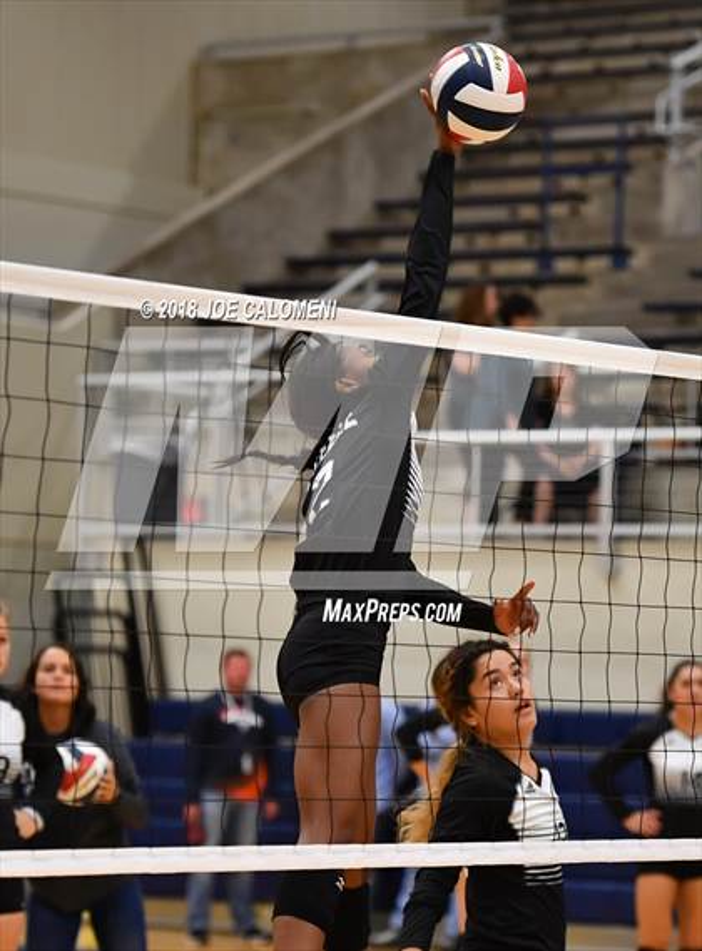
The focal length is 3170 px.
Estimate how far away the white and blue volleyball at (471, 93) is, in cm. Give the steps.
Opposite edges: (477, 41), (477, 145)
Actual size ≈ 25.6 cm
Size in the image = 145 − 41 = 104 px
Depth = focal length × actual size / size in the image = 3170 × 25.6 / 104 = 780.3 cm
